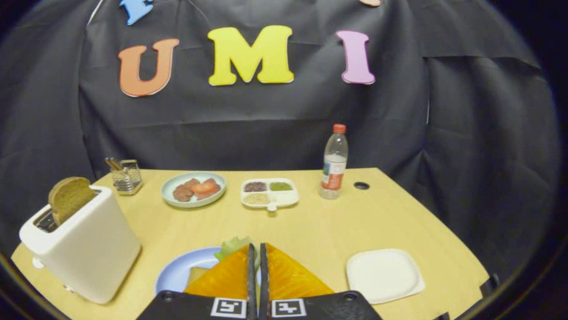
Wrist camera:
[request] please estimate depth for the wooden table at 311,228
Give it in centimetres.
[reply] Roughly 42.5 centimetres
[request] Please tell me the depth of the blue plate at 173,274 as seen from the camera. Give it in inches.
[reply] Roughly 9.3 inches
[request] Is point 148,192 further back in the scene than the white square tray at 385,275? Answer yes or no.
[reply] Yes
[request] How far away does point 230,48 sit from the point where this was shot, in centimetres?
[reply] Roughly 68.6 centimetres
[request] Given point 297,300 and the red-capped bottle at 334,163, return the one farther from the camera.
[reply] The red-capped bottle at 334,163
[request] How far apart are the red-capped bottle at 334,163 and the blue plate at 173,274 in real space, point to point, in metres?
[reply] Roughly 0.471 metres
